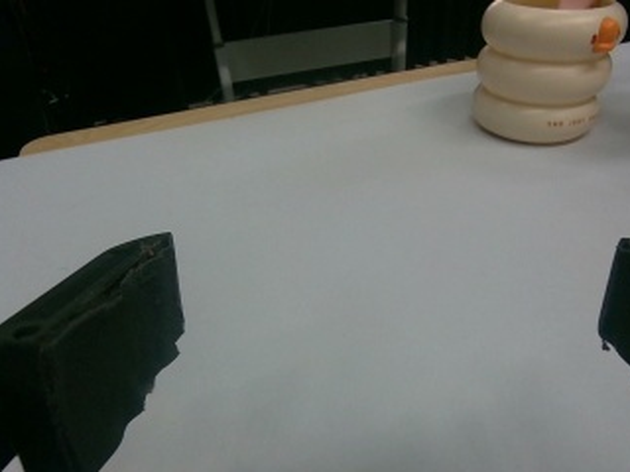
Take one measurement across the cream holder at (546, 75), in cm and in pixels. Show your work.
Actual size ~ 9.9 cm
Edges: (477, 62), (610, 76)
Apparent size = sqrt((610 - 477)**2 + (76 - 62)**2) = 134 px
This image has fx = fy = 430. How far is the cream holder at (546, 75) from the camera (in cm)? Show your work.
Depth = focal length * actual size / apparent size = 430 * 9.9 / 134 = 31.8 cm
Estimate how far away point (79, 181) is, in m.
0.323
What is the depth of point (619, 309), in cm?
8.5
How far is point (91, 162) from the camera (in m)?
0.350
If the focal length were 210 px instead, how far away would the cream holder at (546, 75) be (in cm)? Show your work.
Depth = focal length * actual size / apparent size = 210 * 9.9 / 134 = 15.5 cm
